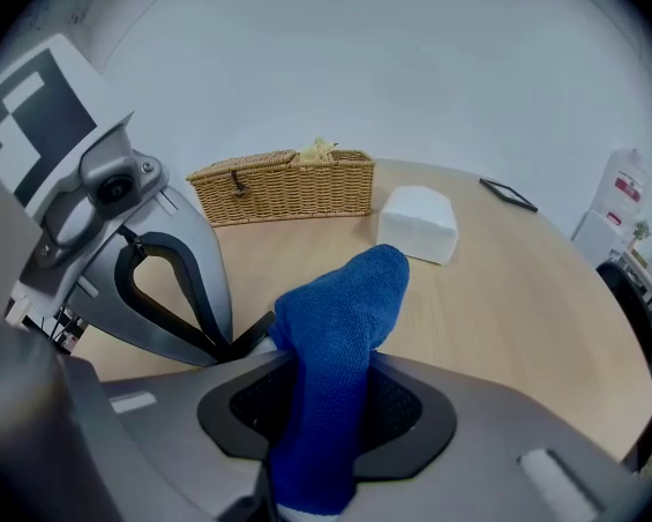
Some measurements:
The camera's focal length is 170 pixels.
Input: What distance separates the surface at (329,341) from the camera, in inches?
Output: It's about 3.1 in away.
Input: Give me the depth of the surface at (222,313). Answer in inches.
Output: Approximately 3.9 in.
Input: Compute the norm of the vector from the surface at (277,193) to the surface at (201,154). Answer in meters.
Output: ~1.074 m
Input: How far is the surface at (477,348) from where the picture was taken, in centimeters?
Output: Approximately 11.0 cm.
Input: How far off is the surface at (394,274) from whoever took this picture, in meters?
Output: It's 0.107 m away.
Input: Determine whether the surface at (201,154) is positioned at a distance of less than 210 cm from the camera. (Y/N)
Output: Y
